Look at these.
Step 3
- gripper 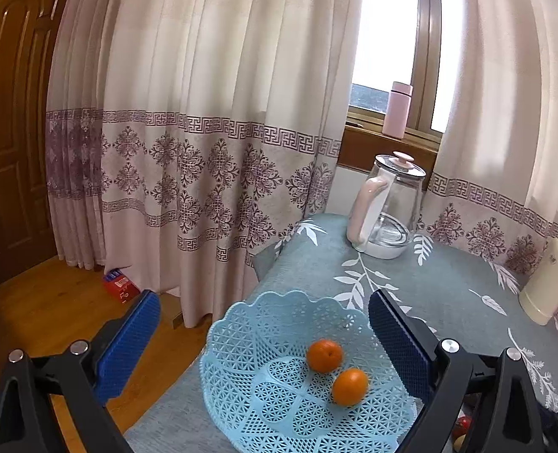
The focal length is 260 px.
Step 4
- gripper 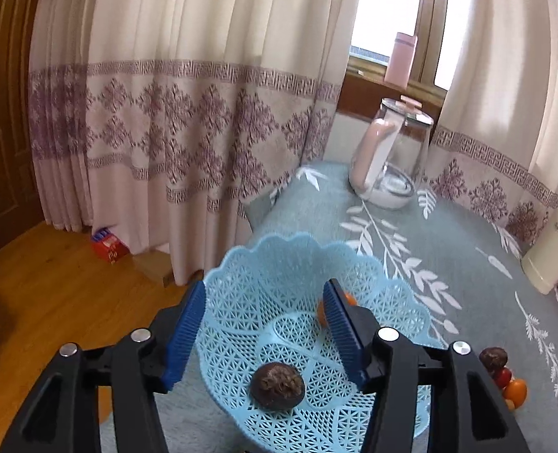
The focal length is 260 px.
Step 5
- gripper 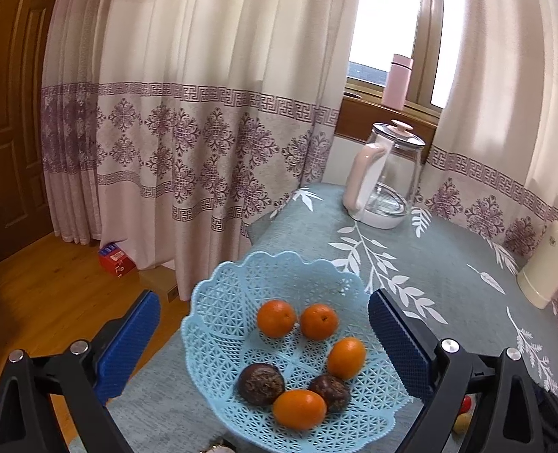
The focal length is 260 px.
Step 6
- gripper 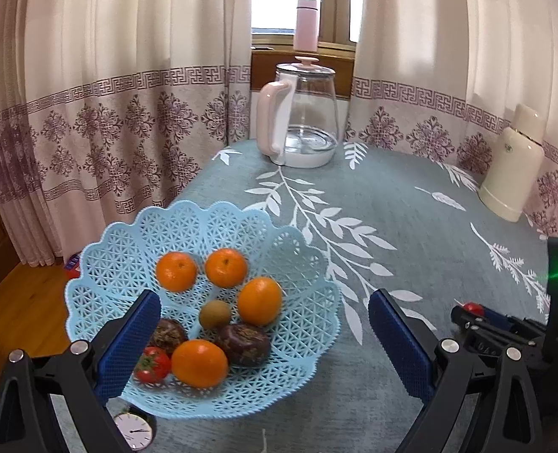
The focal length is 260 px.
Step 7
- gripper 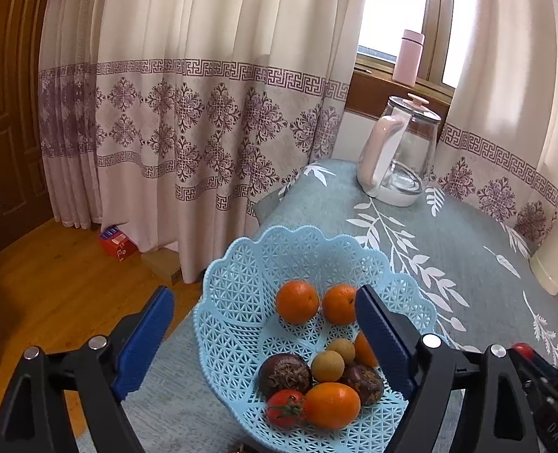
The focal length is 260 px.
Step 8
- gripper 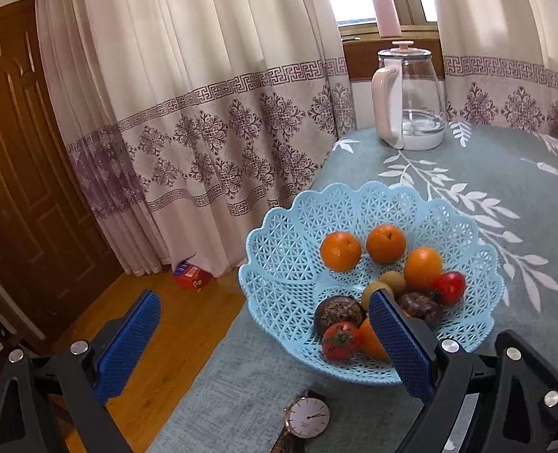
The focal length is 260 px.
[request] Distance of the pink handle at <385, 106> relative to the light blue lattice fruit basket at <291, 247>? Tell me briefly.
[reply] They're about 12 inches apart.
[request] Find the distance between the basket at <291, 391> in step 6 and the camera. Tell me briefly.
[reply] The basket at <291, 391> in step 6 sits about 5 inches away.
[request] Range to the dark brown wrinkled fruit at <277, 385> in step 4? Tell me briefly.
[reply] I'd estimate 6 inches.
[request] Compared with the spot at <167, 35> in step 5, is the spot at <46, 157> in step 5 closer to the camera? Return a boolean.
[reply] false
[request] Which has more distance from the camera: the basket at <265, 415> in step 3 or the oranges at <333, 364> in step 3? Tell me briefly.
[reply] The oranges are further.
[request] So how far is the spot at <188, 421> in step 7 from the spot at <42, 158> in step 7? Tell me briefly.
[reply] Looks like 58 inches.
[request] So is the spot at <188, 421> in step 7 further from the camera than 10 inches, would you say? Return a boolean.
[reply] false
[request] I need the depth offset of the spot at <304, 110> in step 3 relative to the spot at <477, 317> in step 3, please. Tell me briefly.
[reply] The spot at <304, 110> in step 3 sits 10 inches further back.
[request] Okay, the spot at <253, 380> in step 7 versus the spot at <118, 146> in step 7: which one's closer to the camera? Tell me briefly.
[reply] The spot at <253, 380> in step 7, it seems.
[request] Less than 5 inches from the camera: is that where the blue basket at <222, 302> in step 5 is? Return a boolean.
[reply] false
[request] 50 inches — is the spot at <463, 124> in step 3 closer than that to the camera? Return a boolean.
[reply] true
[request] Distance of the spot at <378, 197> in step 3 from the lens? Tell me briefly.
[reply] Somewhere near 18 inches.
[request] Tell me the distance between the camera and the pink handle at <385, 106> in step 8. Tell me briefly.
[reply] Roughly 15 inches.
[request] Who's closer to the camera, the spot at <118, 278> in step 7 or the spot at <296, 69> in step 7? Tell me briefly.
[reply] It's the spot at <296, 69> in step 7.
